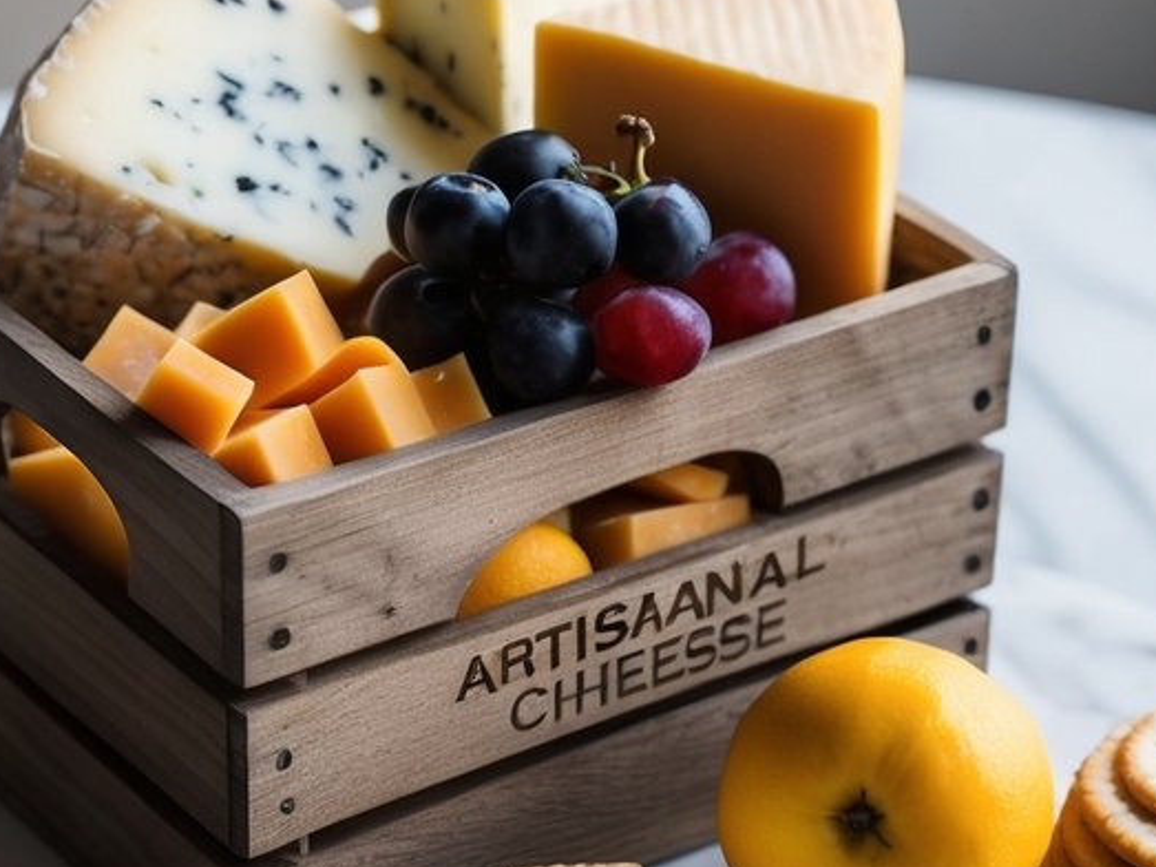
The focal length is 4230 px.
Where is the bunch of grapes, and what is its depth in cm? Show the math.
Position in the image: (566, 273)
Edges: (396, 253), (794, 284)
Span in the image = √((794 − 396)² + (284 − 253)²) = 399 px
True span ≈ 8.2 cm
Distance = focal length × true span / span in the image = 4230 × 8.2 / 399 = 86.9 cm
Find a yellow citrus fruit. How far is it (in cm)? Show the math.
Position in the image: (885, 801)
Edges: (721, 826), (1051, 777)
Span in the image = √((1051 − 721)² + (826 − 777)²) = 334 px
True span ≈ 6.7 cm
Distance = focal length × true span / span in the image = 4230 × 6.7 / 334 = 84.9 cm
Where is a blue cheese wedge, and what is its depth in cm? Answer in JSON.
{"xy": [202, 140], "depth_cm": 92.4}
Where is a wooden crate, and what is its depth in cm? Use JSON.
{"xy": [361, 569], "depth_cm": 83.4}
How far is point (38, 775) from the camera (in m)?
0.904
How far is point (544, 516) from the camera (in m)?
0.868
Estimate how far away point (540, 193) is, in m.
0.855
